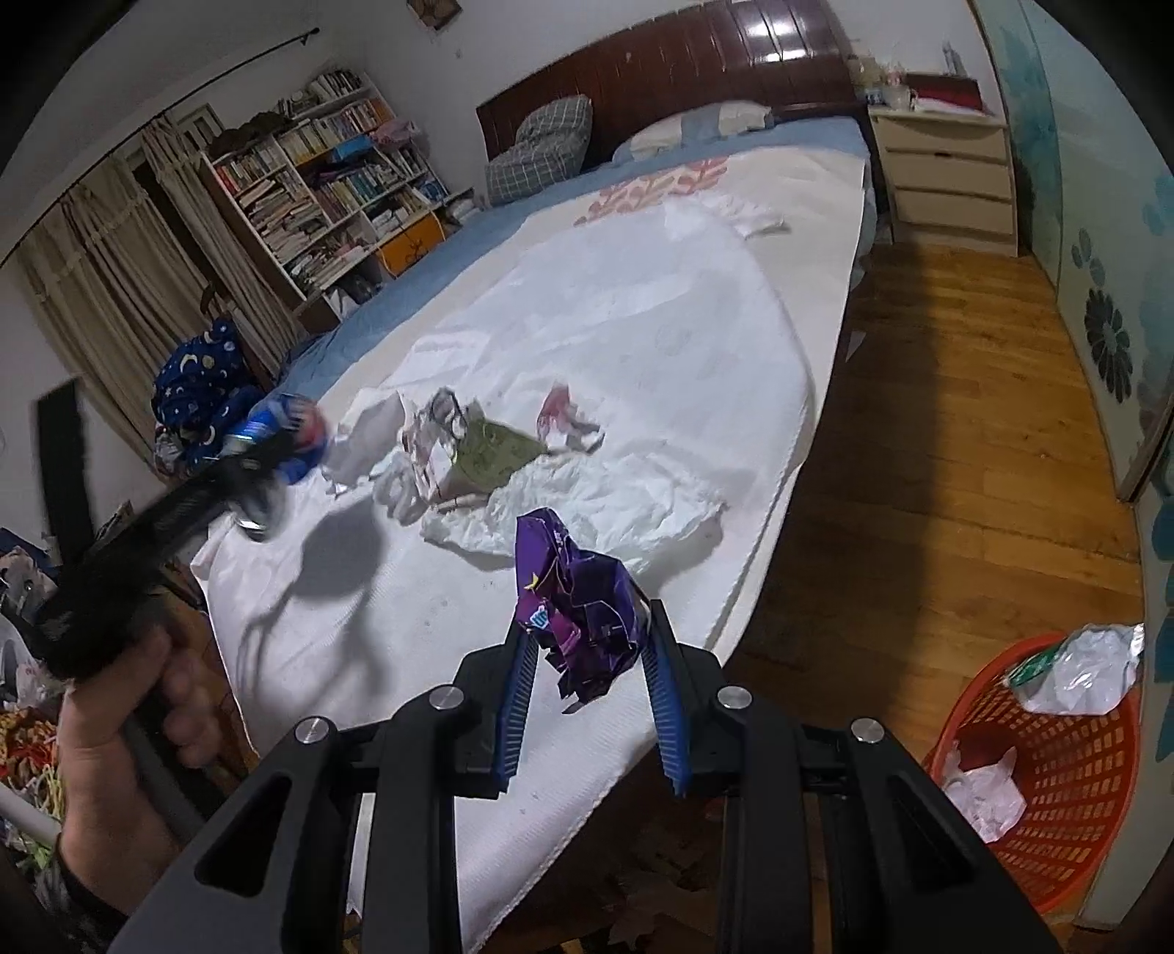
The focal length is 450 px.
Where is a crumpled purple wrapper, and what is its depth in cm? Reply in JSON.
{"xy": [580, 610], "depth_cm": 10.5}
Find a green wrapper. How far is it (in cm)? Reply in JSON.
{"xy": [492, 448], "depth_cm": 24.3}
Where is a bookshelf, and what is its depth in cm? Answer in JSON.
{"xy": [323, 191], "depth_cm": 166.1}
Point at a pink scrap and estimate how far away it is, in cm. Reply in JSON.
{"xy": [562, 415], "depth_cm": 25.1}
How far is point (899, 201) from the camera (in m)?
0.943
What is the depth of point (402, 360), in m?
0.638
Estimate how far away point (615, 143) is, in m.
1.438
